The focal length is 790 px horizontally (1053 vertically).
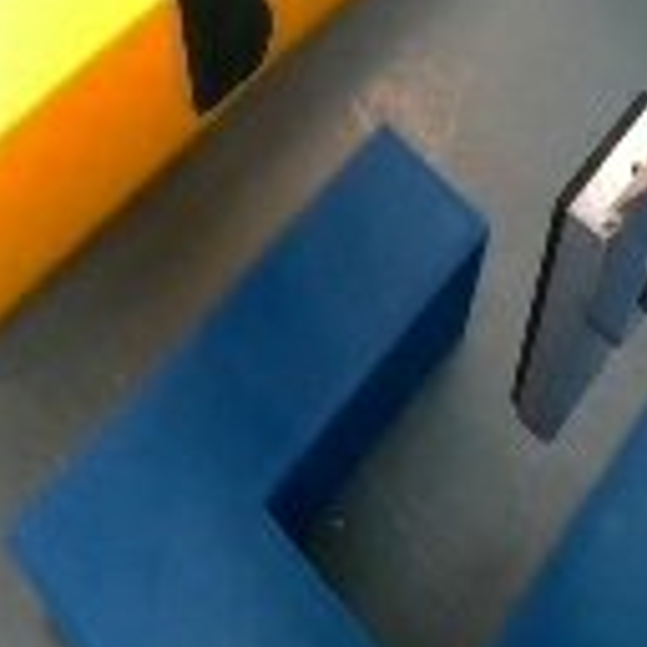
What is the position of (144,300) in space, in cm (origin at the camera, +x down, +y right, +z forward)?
(-0.4, -4.3, 19.0)

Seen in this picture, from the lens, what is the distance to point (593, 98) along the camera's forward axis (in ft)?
0.716

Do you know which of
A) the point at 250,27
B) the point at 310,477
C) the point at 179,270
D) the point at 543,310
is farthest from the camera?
the point at 179,270

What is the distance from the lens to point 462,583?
0.163 meters

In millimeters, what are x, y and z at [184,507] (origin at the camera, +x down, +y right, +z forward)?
(24, -24, 137)

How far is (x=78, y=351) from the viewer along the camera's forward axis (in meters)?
0.184

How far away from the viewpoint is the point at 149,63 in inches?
7.27

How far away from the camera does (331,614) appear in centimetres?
13.0

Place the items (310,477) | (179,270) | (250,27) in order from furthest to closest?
(179,270) > (250,27) > (310,477)

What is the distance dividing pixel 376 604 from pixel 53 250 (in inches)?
3.91

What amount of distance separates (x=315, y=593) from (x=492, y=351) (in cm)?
7.4

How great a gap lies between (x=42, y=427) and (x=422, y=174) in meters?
0.094

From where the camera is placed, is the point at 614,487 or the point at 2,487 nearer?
the point at 614,487

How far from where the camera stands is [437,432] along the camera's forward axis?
177 mm

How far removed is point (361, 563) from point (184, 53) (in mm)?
88

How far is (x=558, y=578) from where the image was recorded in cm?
13.3

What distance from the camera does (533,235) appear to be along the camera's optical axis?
19.9 centimetres

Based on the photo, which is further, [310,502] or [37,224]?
[37,224]

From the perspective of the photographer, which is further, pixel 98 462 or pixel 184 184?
pixel 184 184

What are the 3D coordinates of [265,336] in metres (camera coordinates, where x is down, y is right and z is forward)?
(0.002, -0.011, 0.152)

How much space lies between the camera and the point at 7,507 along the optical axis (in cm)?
16.9

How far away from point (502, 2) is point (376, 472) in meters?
0.120

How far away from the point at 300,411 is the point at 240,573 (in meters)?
0.025
